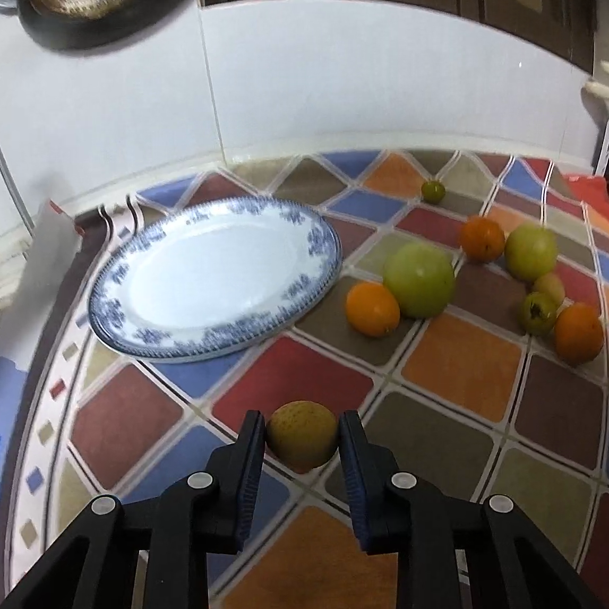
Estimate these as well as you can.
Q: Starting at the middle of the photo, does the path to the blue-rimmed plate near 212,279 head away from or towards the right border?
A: Away from.
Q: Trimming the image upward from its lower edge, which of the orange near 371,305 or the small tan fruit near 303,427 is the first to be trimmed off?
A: The small tan fruit.
